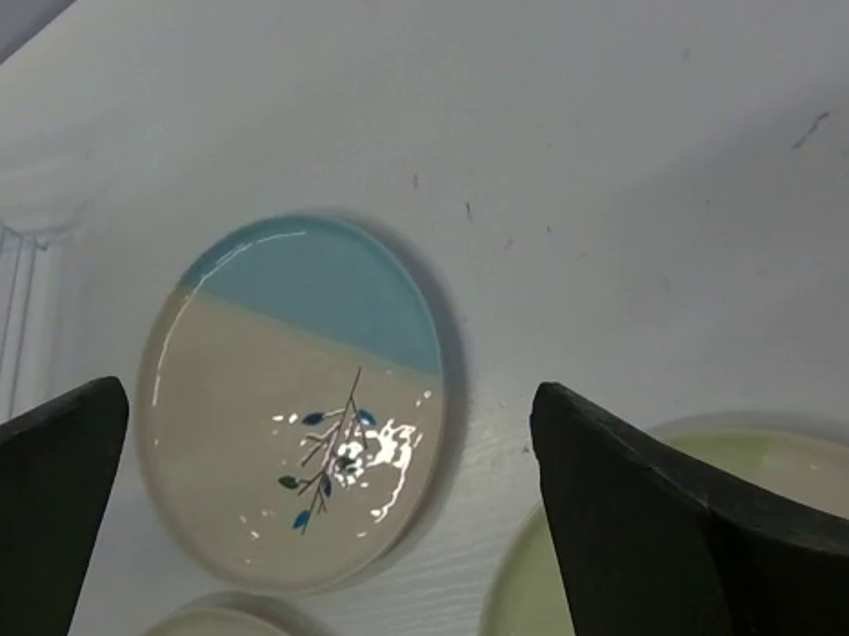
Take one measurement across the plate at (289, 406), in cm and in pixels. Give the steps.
Physical span: about 21.1 cm
Edge pixels: (290, 217), (290, 593)
Span in pixels = 593 - 217 = 376 px
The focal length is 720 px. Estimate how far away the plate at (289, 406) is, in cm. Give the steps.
Depth = focal length * physical span / span in pixels = 720 * 21.1 / 376 = 40.4 cm
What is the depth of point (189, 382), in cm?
44.2
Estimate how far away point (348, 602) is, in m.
0.362
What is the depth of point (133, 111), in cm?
51.3
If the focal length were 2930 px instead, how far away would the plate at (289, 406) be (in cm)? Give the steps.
Depth = focal length * physical span / span in pixels = 2930 * 21.1 / 376 = 164.4 cm
